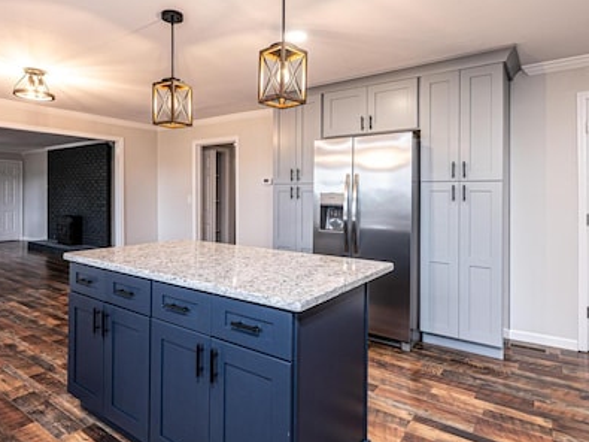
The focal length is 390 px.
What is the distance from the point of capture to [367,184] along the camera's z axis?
3.44 m

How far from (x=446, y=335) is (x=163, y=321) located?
249 centimetres

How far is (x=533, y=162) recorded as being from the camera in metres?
3.47

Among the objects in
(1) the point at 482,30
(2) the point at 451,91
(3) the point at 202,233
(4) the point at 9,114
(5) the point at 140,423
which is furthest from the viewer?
(3) the point at 202,233

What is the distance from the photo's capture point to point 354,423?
1923mm

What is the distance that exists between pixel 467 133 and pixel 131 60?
287 centimetres

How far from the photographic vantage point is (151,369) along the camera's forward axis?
191 cm

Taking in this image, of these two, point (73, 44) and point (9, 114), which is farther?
point (9, 114)

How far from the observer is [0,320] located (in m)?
3.89

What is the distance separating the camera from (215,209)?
22.4 feet

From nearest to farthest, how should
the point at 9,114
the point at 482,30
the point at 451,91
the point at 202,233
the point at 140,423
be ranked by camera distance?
the point at 140,423
the point at 482,30
the point at 451,91
the point at 9,114
the point at 202,233

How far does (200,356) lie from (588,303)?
3218 millimetres

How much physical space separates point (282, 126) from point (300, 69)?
2.29m

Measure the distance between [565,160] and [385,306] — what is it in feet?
6.33

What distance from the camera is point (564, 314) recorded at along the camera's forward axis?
3.43 metres

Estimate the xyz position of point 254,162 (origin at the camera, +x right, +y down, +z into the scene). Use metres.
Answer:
(-0.57, -0.83, 5.40)

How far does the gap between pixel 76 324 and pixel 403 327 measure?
2438 millimetres

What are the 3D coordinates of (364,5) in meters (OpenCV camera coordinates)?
(0.42, -1.32, 2.33)

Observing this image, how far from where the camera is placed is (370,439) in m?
2.19

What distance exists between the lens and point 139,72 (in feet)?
11.7

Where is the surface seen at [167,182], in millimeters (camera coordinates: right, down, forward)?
(-2099, -645, 6387)

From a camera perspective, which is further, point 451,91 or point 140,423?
point 451,91

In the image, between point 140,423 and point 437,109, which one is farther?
point 437,109
